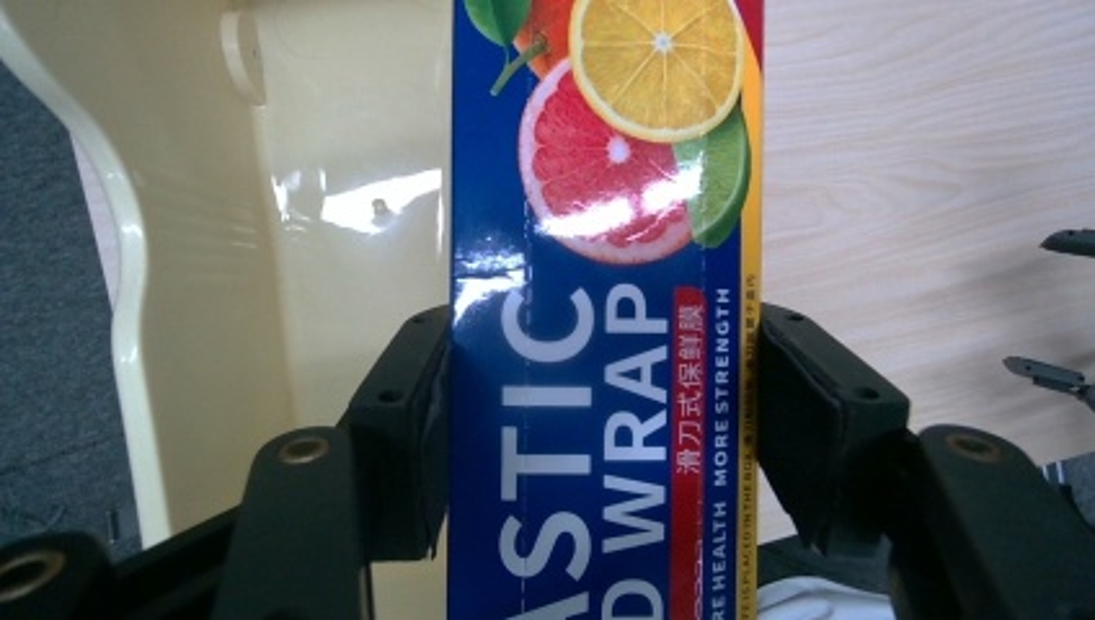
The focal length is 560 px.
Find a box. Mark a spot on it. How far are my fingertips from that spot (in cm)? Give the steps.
Where the fingertips would meet: pixel (595, 347), depth ≈ 11.4 cm
Box: pixel (610, 91), depth ≈ 8.9 cm
Forward = object depth - fingertip depth = 8.9 - 11.4 = -2.5 cm
Right of the fingertips ≈ 0.0 cm
Down from the fingertips ≈ -4.2 cm
Straight-line distance = √(forward² + right² + down²) = √((-2.5)² + 0.0² + (-4.2)²) = 4.9 cm
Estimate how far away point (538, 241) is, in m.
0.089
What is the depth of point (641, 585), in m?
0.089
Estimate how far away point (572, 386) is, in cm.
8.9
